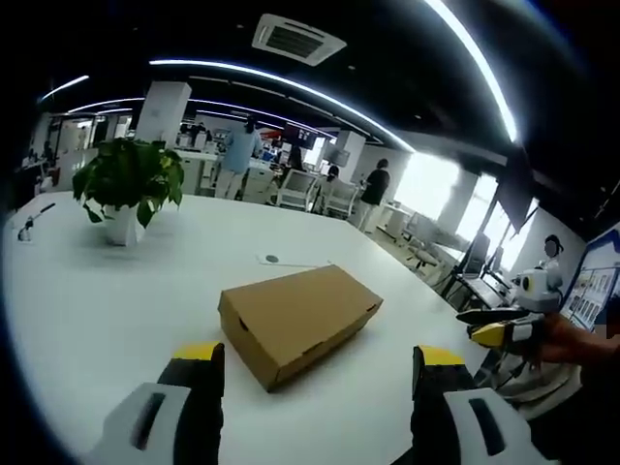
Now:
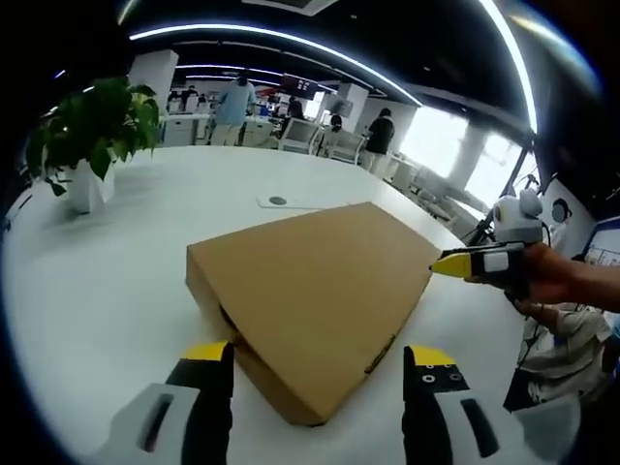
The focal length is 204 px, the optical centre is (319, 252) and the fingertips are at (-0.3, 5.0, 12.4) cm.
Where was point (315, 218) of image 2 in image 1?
[297, 279]
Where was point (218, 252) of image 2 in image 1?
[243, 298]
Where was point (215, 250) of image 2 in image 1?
[241, 296]
